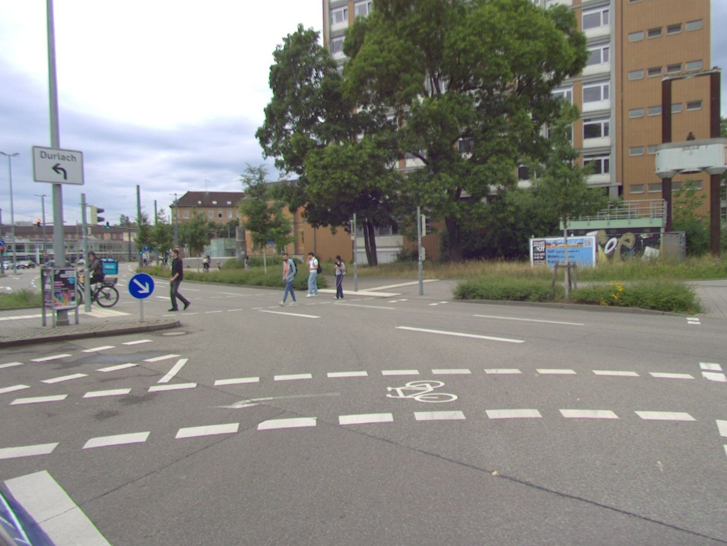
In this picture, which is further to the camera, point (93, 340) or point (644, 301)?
point (644, 301)

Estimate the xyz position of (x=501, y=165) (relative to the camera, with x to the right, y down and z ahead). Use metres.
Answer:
(7.92, -5.95, 27.74)

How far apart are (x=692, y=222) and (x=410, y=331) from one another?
29.3 meters

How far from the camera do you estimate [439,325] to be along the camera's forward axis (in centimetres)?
1184

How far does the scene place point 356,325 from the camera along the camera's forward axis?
12052 millimetres

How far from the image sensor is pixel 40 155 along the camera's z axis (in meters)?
11.2

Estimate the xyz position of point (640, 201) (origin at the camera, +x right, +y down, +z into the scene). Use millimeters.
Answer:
(27054, -6797, 46425)

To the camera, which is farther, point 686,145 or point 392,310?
point 686,145

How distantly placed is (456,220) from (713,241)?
1434 cm

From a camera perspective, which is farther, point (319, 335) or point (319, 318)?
point (319, 318)

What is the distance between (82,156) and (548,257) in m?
20.5

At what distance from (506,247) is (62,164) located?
93.4 ft

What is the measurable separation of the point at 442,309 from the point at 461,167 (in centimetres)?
1477

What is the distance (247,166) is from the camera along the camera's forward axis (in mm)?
28653

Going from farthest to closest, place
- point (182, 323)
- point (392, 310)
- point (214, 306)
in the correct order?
point (214, 306) > point (392, 310) > point (182, 323)

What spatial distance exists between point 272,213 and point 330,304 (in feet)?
39.2

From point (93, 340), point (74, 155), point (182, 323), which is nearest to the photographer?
point (93, 340)

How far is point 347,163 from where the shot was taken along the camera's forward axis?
2795 cm

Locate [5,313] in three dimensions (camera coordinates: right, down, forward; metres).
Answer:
(-11.15, 1.22, 16.50)

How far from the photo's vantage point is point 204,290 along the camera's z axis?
29.3m

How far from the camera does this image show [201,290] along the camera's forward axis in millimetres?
29219

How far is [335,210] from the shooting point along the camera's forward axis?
1286 inches

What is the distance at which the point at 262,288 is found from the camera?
2824 cm
